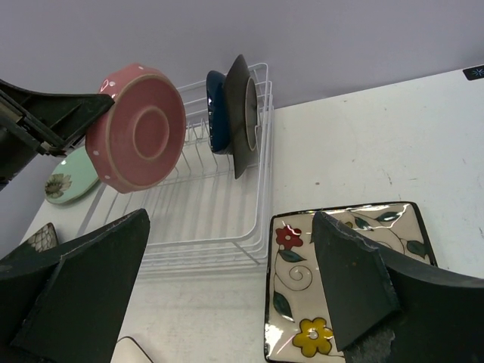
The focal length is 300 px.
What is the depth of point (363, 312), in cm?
9.2
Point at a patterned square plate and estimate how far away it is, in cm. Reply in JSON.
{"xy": [298, 336], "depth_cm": 36.7}
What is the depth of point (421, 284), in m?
0.06
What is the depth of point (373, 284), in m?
0.09
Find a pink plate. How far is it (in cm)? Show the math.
Pixel: (134, 143)
Opposite edges: (118, 191), (156, 69)
Size in pixels = sqrt((156 - 118)^2 + (191 - 69)^2) = 128 px
Real size ≈ 18.2 cm
Depth = focal length * real size / size in pixels = 300 * 18.2 / 128 = 42.7 cm
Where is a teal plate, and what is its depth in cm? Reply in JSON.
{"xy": [74, 175], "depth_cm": 78.1}
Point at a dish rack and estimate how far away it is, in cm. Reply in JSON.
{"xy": [209, 217], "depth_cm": 54.5}
